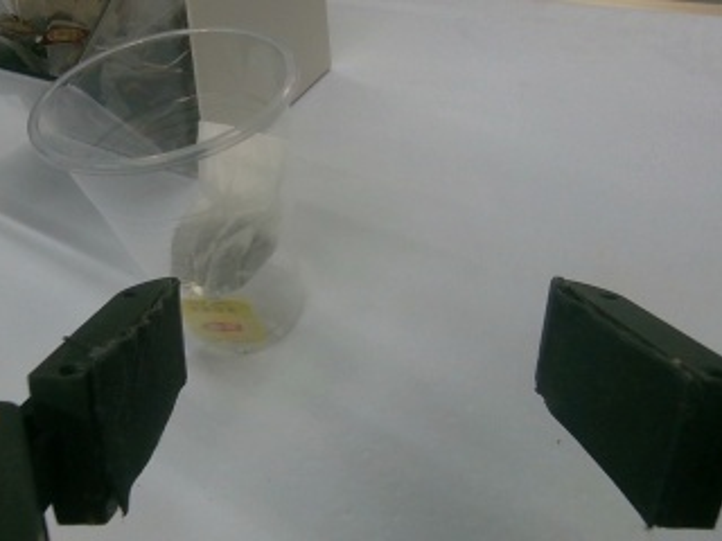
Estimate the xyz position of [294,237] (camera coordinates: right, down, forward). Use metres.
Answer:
(-0.030, -0.015, 0.217)

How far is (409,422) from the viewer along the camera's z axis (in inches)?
6.37

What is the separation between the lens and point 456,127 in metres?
0.268

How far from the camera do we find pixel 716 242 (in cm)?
20.9

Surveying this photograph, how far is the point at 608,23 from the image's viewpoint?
13.19 inches

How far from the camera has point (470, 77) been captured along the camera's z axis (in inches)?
11.81

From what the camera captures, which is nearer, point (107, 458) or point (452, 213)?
point (107, 458)

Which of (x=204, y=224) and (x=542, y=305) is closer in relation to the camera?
(x=204, y=224)

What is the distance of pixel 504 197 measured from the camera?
230 mm

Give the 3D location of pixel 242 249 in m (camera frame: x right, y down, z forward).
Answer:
(-0.037, -0.007, 0.150)

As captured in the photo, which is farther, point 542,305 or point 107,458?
point 542,305

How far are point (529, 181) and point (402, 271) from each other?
0.266 ft

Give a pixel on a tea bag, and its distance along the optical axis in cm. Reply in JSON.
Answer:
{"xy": [222, 249], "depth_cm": 14.6}

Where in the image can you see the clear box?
[64,28]

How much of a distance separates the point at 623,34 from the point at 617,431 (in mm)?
327

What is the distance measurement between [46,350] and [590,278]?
0.215m

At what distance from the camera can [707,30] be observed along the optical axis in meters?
0.322

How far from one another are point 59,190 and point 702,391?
27.9cm

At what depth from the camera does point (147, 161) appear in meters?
0.100

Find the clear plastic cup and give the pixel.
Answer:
(210,192)
